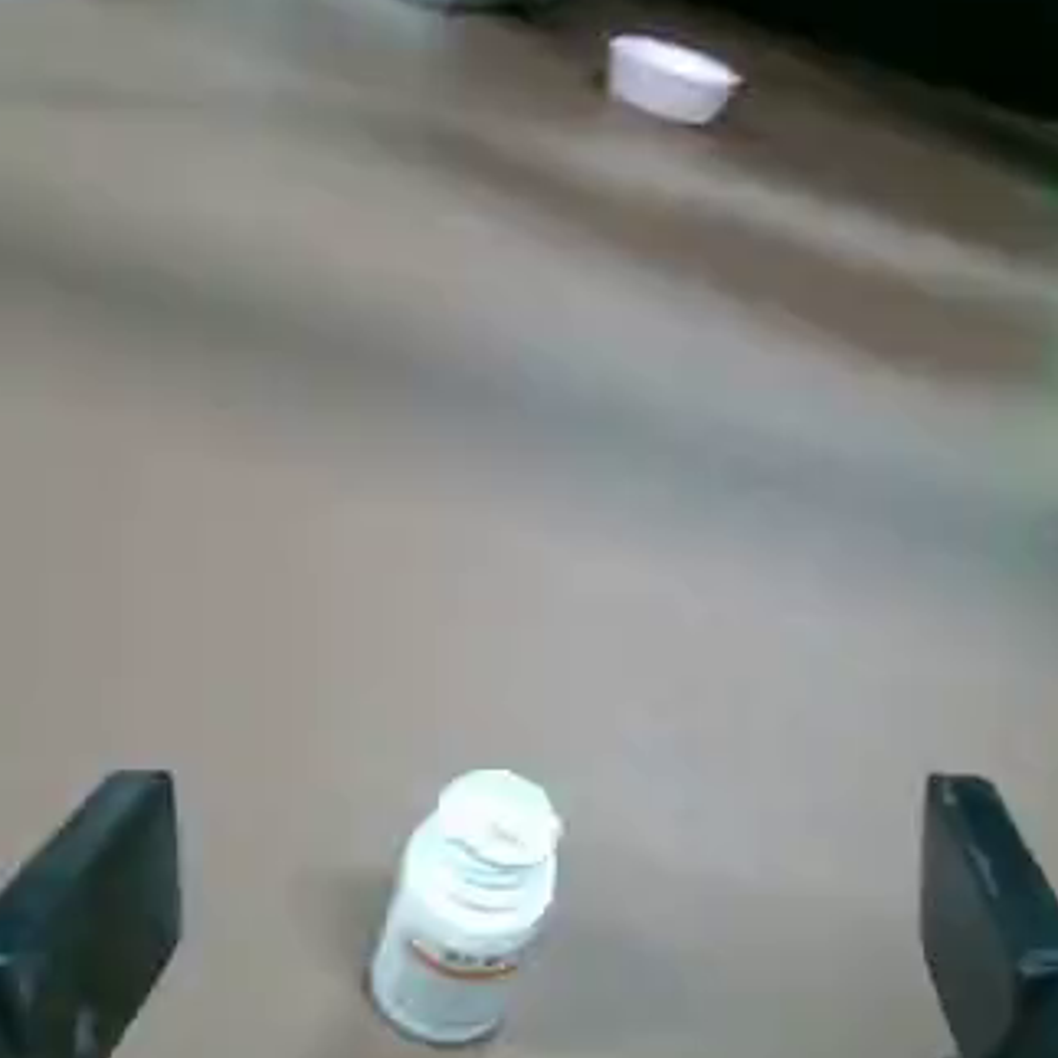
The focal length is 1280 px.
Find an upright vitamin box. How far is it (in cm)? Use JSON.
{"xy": [470, 905], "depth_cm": 26.7}
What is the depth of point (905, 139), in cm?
139.7
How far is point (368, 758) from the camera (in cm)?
35.6
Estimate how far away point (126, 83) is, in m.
0.794
